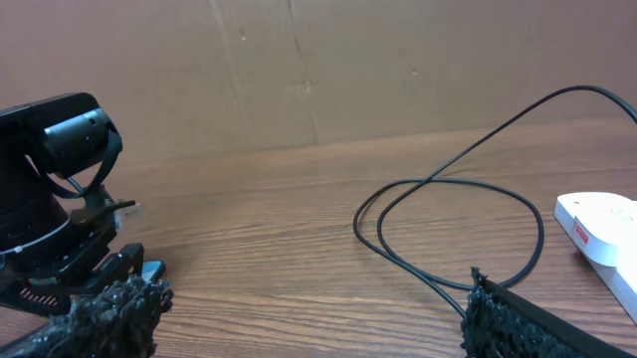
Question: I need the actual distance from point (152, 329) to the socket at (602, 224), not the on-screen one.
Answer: 333 millimeters.

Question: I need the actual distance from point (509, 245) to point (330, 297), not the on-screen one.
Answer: 186 millimeters.

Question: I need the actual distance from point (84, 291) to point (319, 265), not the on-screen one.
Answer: 218 millimeters.

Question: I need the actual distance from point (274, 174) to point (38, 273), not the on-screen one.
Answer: 351 millimeters.

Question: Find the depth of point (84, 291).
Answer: 273 millimeters.

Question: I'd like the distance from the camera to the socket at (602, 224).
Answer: 265 millimeters.

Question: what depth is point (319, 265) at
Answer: 354 millimeters.

